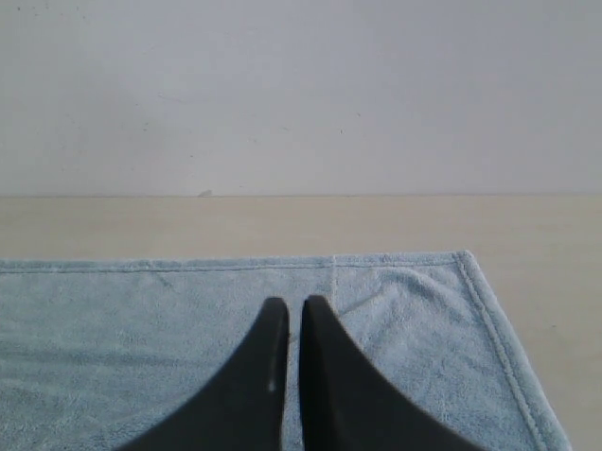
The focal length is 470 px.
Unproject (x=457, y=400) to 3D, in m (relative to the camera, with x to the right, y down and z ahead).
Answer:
(0.117, 0.131, 0.358)

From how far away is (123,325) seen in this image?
0.454 m

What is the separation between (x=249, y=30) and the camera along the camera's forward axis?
59.0 cm

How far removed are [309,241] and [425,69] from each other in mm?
268

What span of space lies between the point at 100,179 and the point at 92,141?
6.2 centimetres

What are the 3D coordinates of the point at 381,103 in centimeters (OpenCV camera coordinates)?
(10.9, -16.5, 62.6)

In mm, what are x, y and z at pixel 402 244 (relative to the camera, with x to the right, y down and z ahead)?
(123, 23, 565)

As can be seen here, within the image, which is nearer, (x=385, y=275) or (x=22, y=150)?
(x=385, y=275)

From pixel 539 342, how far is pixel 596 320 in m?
0.068

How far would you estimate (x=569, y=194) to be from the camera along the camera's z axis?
2.197 feet

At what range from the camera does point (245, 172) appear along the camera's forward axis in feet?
2.289

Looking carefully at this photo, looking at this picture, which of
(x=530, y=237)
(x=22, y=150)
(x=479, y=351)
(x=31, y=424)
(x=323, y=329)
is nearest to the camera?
(x=323, y=329)

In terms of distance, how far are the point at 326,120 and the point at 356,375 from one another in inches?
23.20

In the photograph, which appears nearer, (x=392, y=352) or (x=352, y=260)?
(x=392, y=352)

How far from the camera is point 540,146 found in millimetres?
638

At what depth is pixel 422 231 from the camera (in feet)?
1.947

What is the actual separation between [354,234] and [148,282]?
25.2cm

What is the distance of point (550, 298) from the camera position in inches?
18.21

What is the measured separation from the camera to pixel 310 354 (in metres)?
0.093

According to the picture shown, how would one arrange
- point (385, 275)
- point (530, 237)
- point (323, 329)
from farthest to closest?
point (530, 237) → point (385, 275) → point (323, 329)

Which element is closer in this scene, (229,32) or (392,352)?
(392,352)

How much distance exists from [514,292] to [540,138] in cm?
26.8

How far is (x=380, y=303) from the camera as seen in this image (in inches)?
18.18
